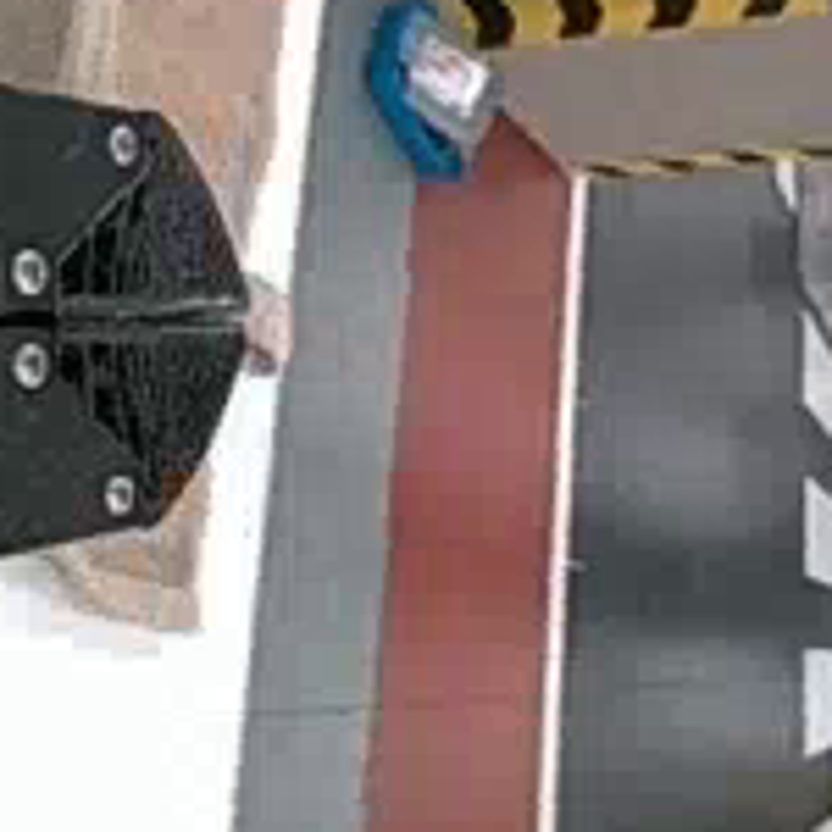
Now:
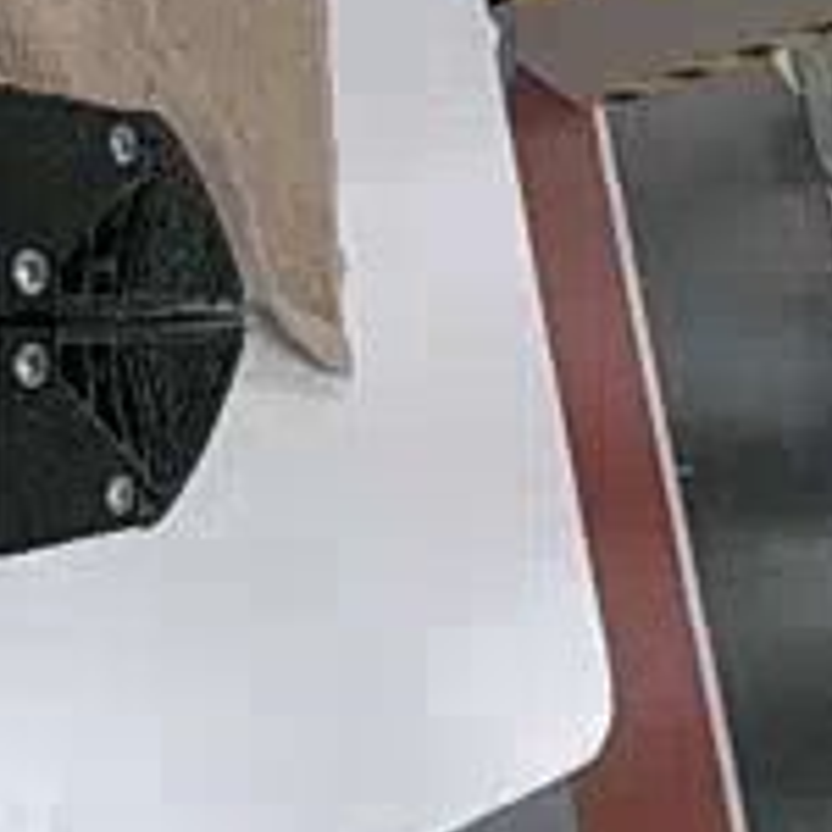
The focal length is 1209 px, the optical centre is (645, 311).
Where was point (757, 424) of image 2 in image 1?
[667, 533]
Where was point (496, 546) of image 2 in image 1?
[77, 657]
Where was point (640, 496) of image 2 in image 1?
[520, 579]
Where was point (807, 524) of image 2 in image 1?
[695, 645]
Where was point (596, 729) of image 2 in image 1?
out of view
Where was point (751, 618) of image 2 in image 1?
[610, 731]
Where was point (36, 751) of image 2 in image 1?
out of view
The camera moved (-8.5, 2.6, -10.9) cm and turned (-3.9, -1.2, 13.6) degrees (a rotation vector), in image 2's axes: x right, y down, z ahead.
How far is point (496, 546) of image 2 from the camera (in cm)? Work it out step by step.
Same point in image 1: (77, 657)
Lens distortion: small
With the camera's turn undone = (77, 657) rotated by (3.9, 1.2, -13.6) degrees = (203, 684)
Shift in x = 203 - 496 = -293 px
Pixels from centre = 203 - 645 = -442 px
Depth = (focal length · move right - pixels from centre · move ahead) / shift = (1209 · (-8.5) - (-442) · (-10.9)) / (-293) = (-10276.5 - 4817.8) / (-293) = -15094.3 / (-293) = 51.5 cm
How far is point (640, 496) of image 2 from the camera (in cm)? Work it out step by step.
Same point in image 1: (520, 579)
Lens distortion: small
With the camera's turn undone = (520, 579) rotated by (3.9, 1.2, -13.6) degrees = (603, 513)
Shift in x = 603 - 640 = -37 px
Pixels from centre = 603 - 645 = -42 px
Depth = (focal length · move right - pixels from centre · move ahead) / shift = (1209 · (-8.5) - (-42) · (-10.9)) / (-37) = (-10276.5 - 457.8) / (-37) = -10734.3 / (-37) = 290.1 cm
